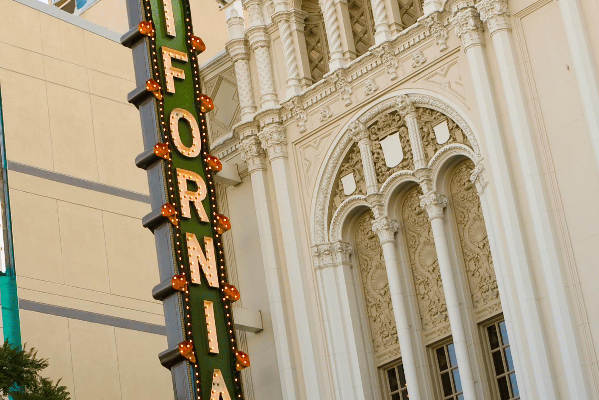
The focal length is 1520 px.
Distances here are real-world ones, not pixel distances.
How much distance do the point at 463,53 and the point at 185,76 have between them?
528cm

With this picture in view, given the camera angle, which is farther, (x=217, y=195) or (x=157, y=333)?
(x=157, y=333)

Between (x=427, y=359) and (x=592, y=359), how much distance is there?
13.5 feet

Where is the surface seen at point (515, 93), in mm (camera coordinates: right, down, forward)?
(3902, -1929, 27917)

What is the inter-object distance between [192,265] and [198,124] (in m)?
3.04

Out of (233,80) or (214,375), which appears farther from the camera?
(233,80)

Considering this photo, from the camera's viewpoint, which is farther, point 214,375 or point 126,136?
point 126,136

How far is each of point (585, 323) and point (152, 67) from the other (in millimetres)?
9143

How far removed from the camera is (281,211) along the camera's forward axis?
104 ft

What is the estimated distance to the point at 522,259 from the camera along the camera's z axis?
88.9ft

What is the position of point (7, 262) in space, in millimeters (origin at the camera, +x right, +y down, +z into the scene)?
(-6967, 1499, 35839)

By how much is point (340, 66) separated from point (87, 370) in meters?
10.3

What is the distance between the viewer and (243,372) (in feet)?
104

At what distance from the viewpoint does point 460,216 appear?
1156 inches

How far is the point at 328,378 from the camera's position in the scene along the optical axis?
30217 mm

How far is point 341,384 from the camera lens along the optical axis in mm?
29938

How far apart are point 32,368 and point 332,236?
708cm

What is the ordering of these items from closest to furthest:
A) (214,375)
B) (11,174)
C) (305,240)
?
(214,375) < (305,240) < (11,174)

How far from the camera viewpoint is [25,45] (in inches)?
1536

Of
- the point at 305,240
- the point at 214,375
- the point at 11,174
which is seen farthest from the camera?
the point at 11,174

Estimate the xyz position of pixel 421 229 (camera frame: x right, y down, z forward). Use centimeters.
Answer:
(238, 57, 3002)

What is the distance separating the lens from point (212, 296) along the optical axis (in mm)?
26933

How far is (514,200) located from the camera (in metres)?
27.6
